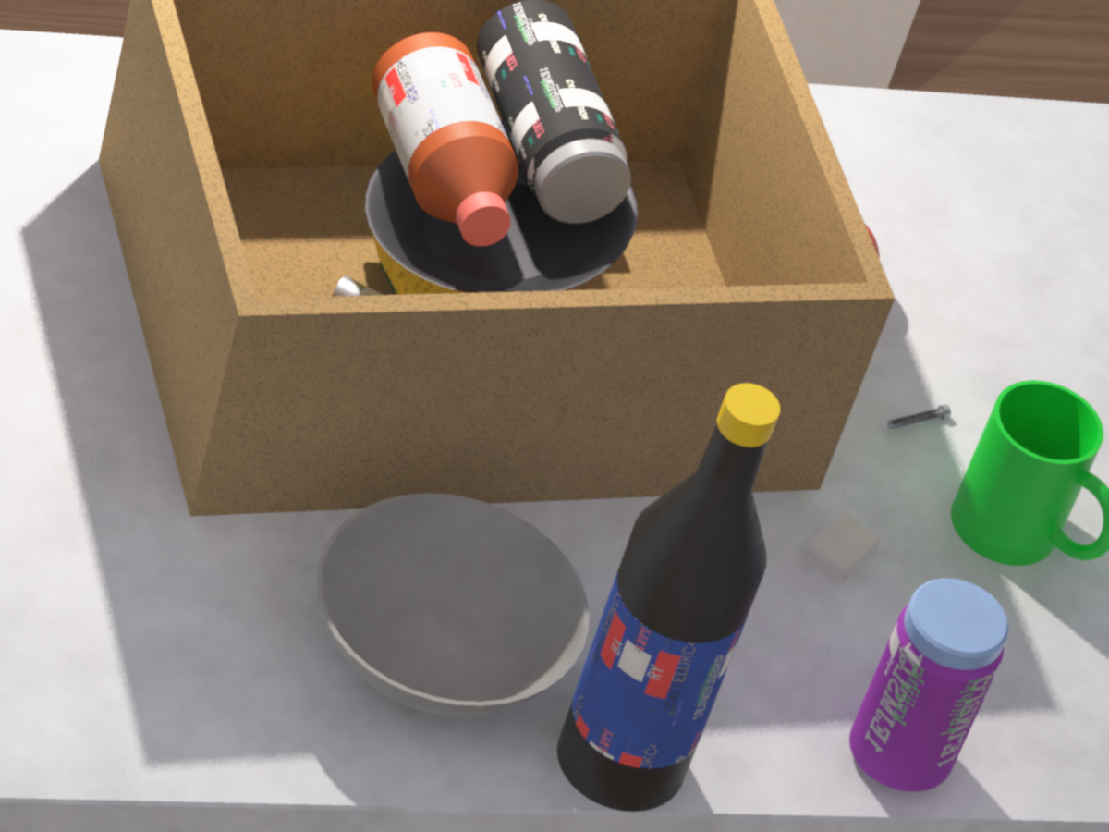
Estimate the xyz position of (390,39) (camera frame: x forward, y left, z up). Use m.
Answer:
(2.748, 0.102, 0.235)

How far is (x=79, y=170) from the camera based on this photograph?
109.10 inches

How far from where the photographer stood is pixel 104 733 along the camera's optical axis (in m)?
2.467

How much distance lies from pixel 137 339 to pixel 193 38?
18.9 centimetres

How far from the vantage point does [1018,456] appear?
2653 millimetres

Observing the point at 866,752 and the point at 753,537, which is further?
the point at 866,752

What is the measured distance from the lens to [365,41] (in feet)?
9.004

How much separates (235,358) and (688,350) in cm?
27.6

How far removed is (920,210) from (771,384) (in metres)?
0.330

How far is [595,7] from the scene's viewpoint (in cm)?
277.3

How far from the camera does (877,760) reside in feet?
8.374

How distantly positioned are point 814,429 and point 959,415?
155mm

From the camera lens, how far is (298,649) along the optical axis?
2.541 m

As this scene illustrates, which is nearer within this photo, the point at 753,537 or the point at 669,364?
the point at 753,537

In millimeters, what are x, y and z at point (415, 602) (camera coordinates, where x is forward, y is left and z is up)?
(2579, 81, -109)

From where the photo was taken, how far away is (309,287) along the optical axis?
8.991 feet

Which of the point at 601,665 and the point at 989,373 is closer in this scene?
the point at 601,665
